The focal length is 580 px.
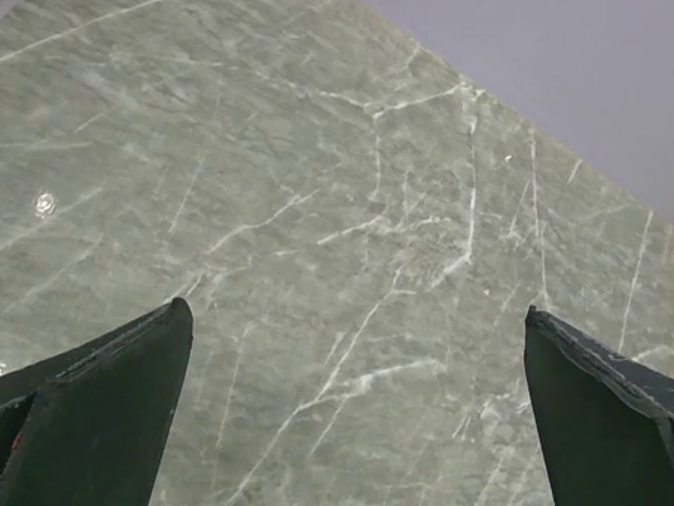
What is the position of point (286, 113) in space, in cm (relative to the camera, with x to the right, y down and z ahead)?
(-4.9, -13.7, 57.7)

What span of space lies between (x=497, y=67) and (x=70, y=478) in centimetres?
72.6

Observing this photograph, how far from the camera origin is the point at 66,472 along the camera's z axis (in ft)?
0.311

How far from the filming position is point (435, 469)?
0.499 meters

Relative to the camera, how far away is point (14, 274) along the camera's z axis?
409 mm

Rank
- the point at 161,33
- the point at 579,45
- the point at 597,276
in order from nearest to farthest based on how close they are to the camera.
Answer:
the point at 161,33
the point at 579,45
the point at 597,276

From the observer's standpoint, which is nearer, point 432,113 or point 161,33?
point 161,33

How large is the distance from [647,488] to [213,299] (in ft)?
1.357

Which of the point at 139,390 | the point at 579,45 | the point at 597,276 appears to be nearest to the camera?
the point at 139,390

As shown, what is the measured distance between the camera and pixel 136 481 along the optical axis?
4.78 inches

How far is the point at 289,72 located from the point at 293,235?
18.6 centimetres

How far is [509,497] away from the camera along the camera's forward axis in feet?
1.714

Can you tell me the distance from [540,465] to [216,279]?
35.7 cm

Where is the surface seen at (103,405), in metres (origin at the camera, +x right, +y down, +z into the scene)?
(-0.041, 0.027, 0.106)

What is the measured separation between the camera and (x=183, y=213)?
484 mm

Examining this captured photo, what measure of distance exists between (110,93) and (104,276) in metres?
0.163

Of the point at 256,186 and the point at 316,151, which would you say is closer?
the point at 256,186

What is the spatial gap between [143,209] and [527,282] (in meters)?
0.412

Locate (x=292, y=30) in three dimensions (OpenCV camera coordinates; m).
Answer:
(-0.047, -0.238, 0.625)

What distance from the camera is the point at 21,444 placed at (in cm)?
8.3

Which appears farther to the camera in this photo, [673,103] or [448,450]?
[673,103]

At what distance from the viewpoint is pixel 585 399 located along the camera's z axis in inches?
4.03

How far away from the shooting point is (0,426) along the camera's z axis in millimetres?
80
